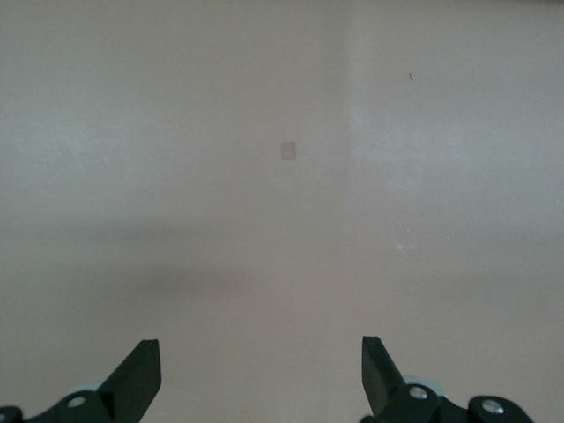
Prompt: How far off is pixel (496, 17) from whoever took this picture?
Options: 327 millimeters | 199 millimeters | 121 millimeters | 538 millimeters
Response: 538 millimeters

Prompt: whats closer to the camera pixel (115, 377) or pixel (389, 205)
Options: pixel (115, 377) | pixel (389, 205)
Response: pixel (115, 377)

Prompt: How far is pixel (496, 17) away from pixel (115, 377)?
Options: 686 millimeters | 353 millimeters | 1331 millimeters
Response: 686 millimeters

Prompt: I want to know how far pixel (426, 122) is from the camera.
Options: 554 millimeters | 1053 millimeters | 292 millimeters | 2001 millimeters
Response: 554 millimeters

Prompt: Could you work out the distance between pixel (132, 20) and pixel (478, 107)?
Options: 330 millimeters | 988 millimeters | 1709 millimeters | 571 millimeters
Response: 571 millimeters

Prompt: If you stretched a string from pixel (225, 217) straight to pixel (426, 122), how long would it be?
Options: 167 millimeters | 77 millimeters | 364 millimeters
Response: 364 millimeters

